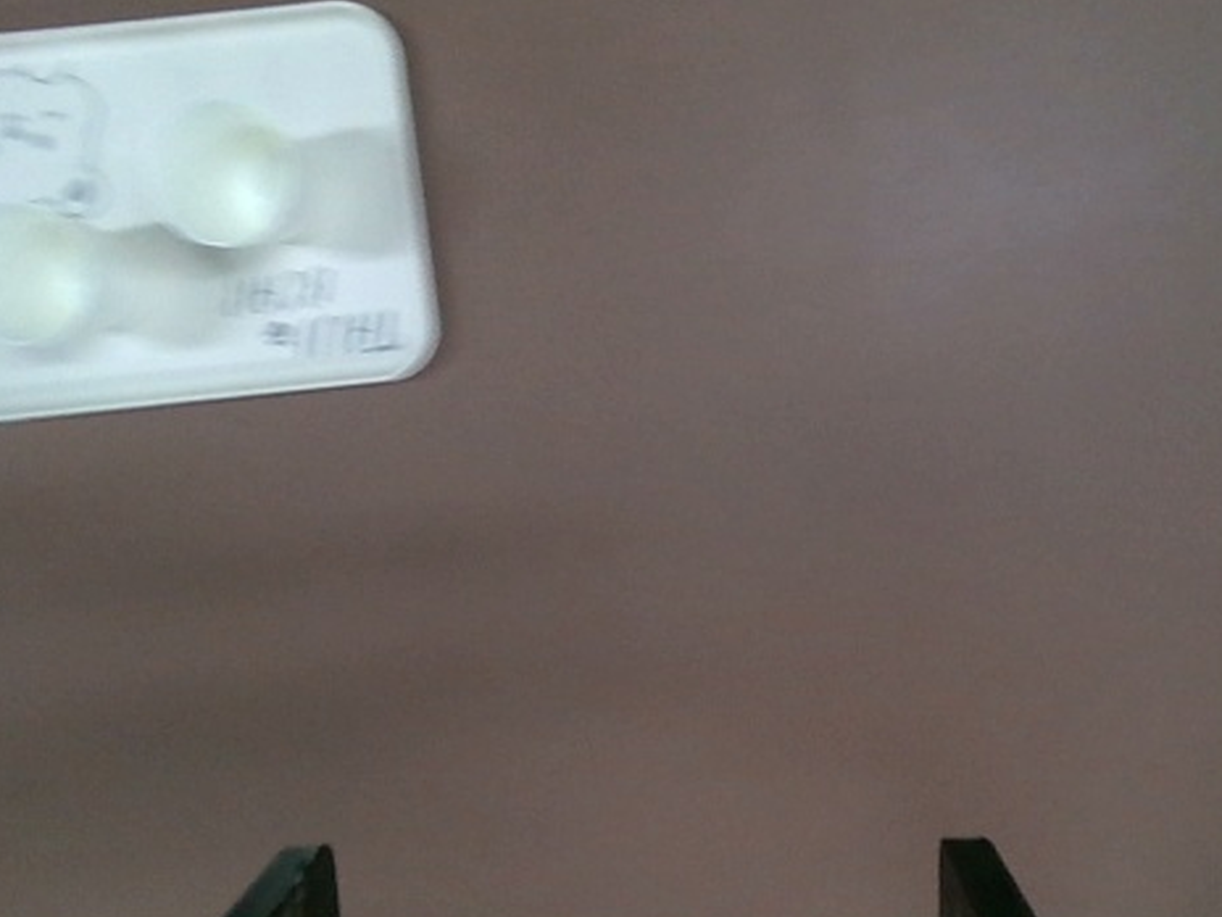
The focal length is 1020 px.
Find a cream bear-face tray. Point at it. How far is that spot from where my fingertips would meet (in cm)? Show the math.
Where the fingertips would meet: pixel (639, 860), depth ~ 16.4 cm
Cream bear-face tray: pixel (159, 209), depth ~ 61.1 cm
Forward = object depth - fingertip depth = 61.1 - 16.4 = 44.7 cm
Right of the fingertips ~ -32.0 cm
Down from the fingertips ~ -22.9 cm
Distance = sqrt(forward**2 + right**2 + down**2) = sqrt(44.7**2 + (-32.0)**2 + (-22.9)**2) = 59.6 cm
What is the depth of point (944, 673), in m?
0.658
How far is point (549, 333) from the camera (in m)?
0.625
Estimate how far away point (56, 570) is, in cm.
64.5
